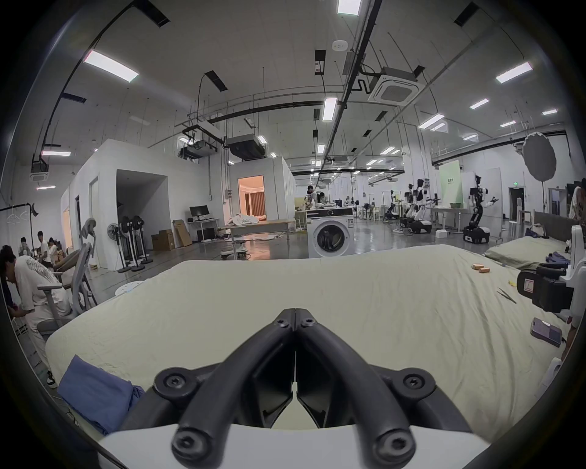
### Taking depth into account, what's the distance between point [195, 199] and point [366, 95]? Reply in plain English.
The distance from point [195, 199] to point [366, 95] is 25.2 ft.

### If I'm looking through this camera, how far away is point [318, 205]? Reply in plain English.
Point [318, 205] sits 7.9 ft from the camera.

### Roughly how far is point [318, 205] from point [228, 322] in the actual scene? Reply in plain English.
Point [228, 322] lies at a distance from point [318, 205] of about 7.0 ft.

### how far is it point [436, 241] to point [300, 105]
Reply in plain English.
A string stretched from point [436, 241] to point [300, 105] would measure 15.9 ft.

